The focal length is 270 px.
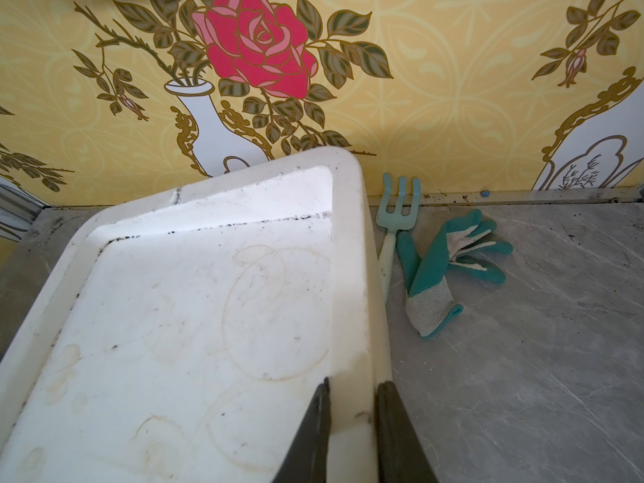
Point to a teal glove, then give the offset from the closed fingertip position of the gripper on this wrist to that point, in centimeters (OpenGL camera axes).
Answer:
[444,267], offset (14.6, 2.0, -23.8)

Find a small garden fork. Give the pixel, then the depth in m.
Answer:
(393, 217), 0.426 m

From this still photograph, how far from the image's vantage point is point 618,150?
1.076 ft

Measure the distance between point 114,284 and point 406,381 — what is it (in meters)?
0.300

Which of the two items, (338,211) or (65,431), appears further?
(65,431)

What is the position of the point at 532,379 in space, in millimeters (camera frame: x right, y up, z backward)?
(242, -148, -287)

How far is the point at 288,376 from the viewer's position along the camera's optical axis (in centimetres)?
12.6

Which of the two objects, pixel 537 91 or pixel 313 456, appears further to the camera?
pixel 537 91

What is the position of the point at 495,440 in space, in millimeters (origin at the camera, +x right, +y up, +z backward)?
(187, -200, -272)

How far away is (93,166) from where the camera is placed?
537mm

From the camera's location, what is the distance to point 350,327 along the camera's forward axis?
4.11 inches

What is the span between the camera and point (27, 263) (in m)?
0.585

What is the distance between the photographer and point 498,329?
317 millimetres

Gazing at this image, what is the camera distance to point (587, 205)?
1.193 feet

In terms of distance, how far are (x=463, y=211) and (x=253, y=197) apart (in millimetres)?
355

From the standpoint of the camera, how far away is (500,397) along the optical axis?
0.943 feet

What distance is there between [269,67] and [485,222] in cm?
33.6

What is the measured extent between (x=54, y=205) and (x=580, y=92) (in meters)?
0.954

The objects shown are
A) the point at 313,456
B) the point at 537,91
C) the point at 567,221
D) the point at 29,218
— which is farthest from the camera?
the point at 29,218
